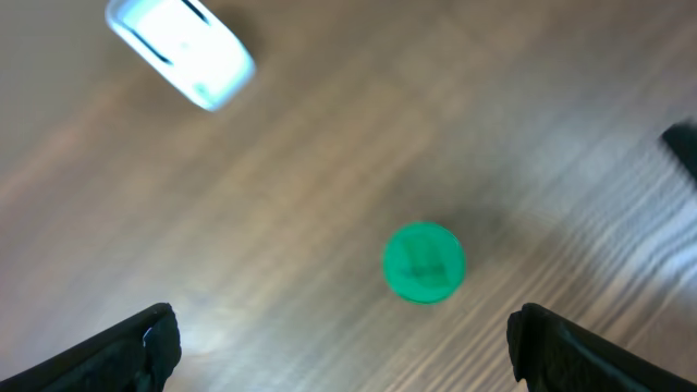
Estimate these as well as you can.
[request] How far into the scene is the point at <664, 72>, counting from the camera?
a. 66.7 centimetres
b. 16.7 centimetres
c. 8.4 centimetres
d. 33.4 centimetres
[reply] d.
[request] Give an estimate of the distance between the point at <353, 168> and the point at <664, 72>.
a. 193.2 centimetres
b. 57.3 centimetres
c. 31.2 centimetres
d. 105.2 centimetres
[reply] c.
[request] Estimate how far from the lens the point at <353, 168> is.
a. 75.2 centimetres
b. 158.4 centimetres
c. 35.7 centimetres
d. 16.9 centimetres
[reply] c.
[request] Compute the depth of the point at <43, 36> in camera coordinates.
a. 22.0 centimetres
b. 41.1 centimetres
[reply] b.
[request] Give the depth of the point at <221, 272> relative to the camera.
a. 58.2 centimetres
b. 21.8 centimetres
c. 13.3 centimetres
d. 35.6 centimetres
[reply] d.
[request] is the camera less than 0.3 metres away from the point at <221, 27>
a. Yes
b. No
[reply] b.
